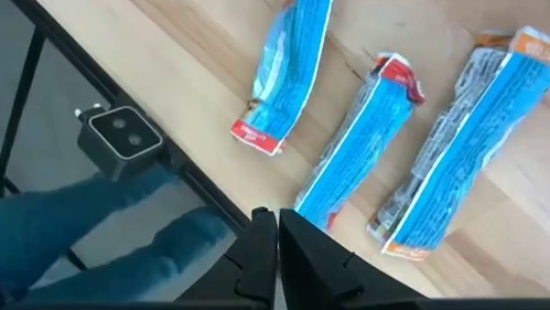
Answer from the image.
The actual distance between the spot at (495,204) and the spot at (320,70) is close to 12.6 cm.
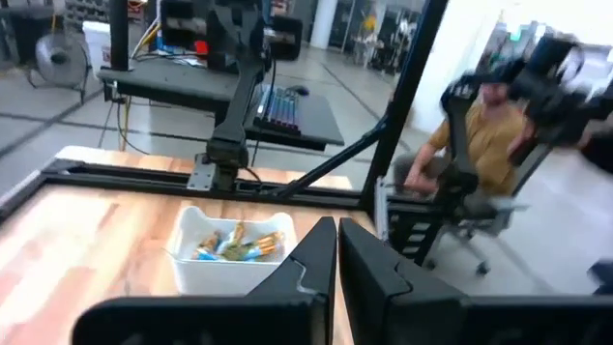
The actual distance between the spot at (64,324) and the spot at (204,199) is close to 35.1 cm.
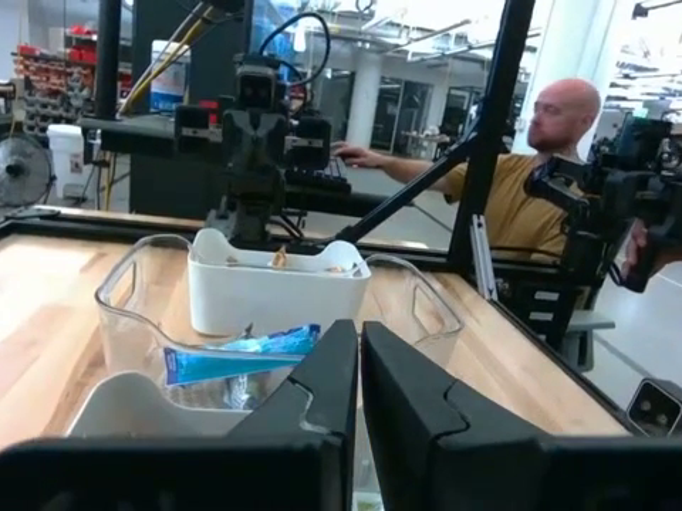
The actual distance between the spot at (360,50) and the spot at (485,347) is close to 392.6 cm.
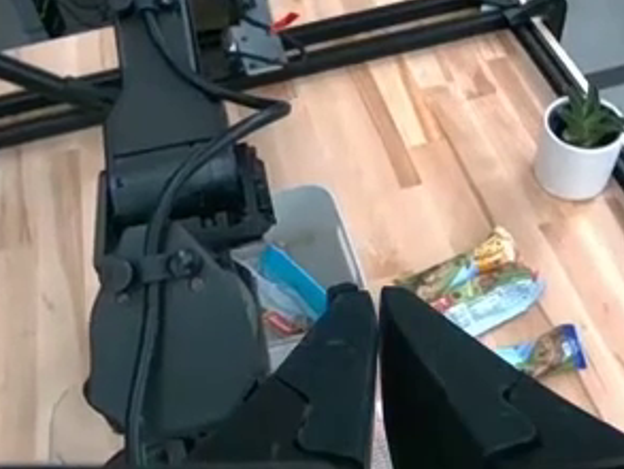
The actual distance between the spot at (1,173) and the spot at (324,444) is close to 80.7 cm.
